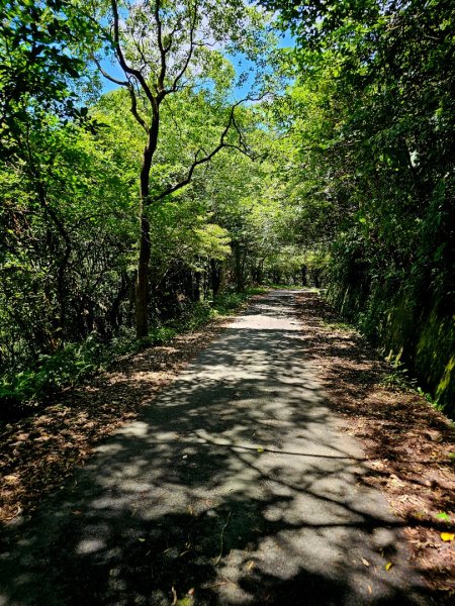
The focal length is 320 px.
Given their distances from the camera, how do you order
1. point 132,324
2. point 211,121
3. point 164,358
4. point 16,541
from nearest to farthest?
point 16,541 < point 164,358 < point 211,121 < point 132,324

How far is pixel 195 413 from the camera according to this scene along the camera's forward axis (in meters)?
5.05

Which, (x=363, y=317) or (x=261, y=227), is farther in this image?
(x=261, y=227)

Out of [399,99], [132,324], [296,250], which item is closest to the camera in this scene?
[399,99]

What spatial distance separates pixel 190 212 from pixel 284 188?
382cm

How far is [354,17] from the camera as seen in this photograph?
5359mm

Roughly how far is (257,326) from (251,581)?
1085cm

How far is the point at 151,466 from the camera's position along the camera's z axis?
368 centimetres

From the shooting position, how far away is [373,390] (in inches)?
231

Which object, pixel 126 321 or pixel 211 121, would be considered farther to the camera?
pixel 126 321

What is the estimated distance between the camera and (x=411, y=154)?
638cm

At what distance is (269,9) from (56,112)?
12.1 ft

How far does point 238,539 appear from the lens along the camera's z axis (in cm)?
263

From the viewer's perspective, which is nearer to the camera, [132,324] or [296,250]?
[132,324]

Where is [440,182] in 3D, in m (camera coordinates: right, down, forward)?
(3.37, -1.91, 5.13)

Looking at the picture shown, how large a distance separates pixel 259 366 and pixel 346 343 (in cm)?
365

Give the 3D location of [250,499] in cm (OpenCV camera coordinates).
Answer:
(22, 189, 311)

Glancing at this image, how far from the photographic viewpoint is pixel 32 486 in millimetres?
3383

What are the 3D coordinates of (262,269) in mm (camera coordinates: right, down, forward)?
(4882, -4740, 45375)

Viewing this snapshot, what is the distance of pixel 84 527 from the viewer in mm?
2791

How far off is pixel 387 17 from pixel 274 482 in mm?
6783

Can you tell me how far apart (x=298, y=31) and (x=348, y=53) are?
0.98 m

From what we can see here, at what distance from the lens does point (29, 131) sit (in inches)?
255
